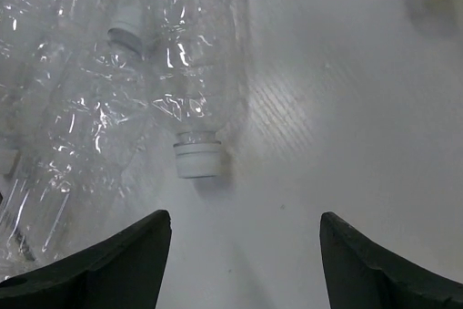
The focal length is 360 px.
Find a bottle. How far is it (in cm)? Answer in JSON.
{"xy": [68, 171], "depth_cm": 28.2}
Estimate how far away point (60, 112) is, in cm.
28.4
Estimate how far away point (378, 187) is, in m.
0.26
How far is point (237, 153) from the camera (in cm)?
27.1
